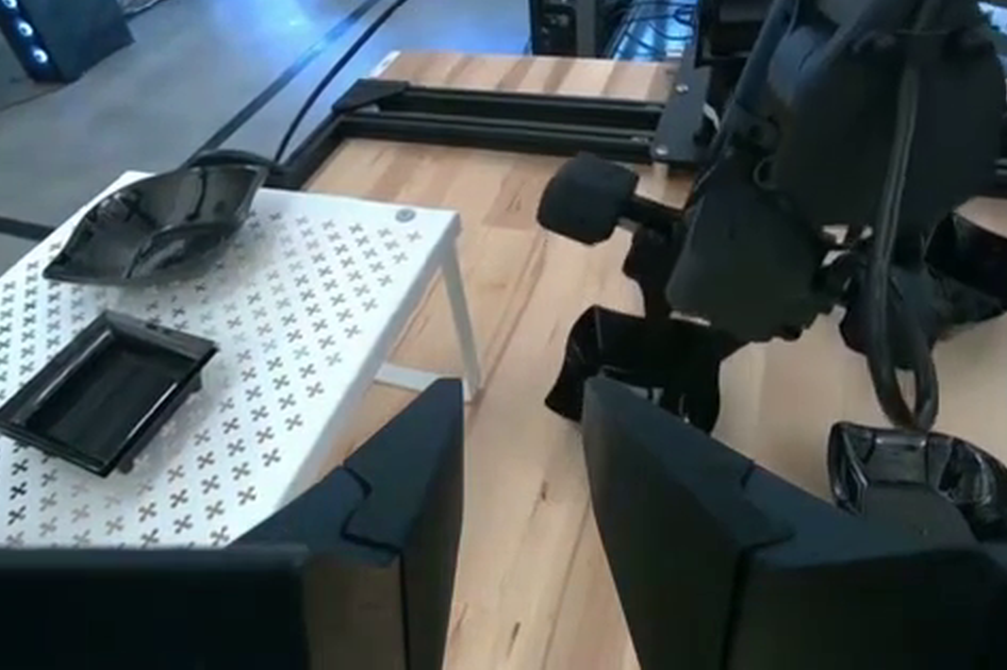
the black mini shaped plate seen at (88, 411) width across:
6.1 cm.
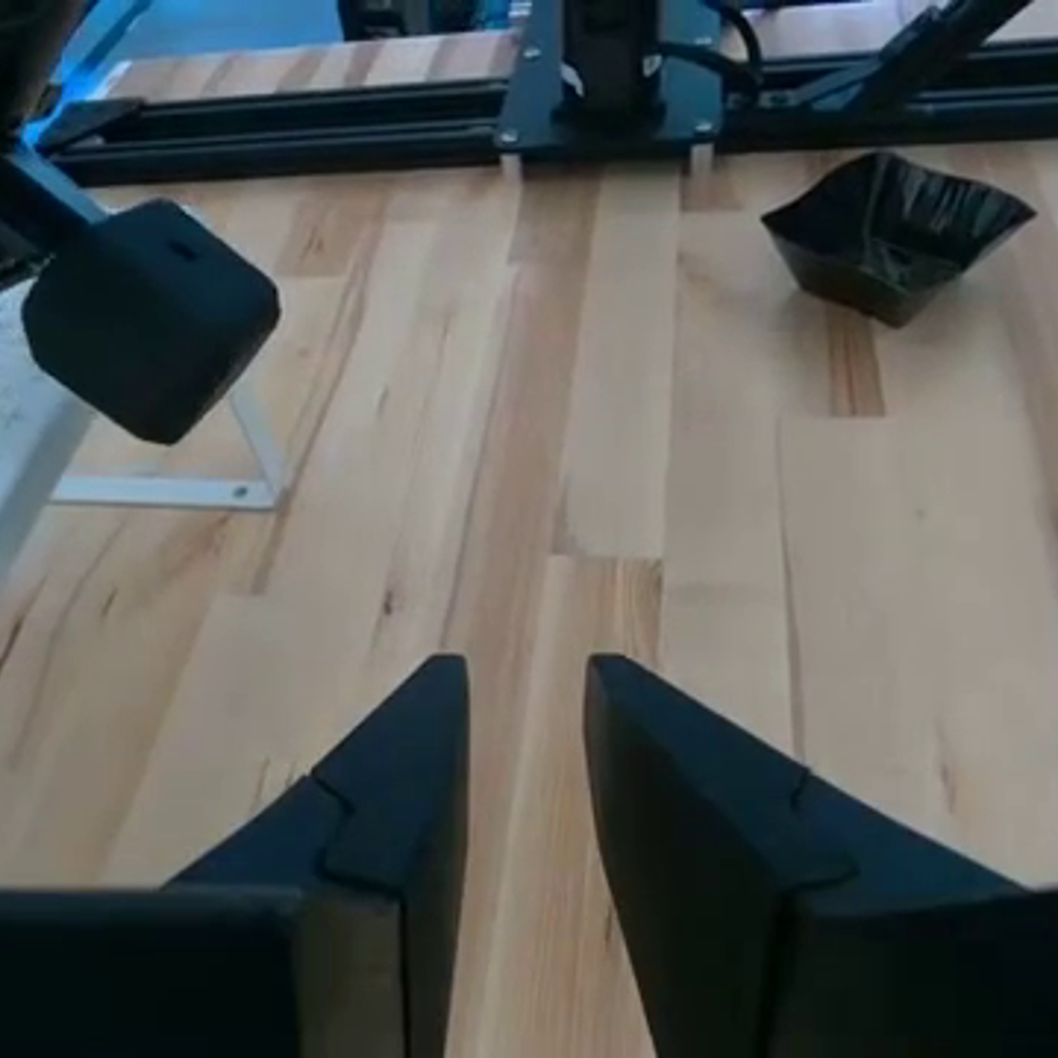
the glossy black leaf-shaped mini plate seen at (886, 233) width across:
8.6 cm.
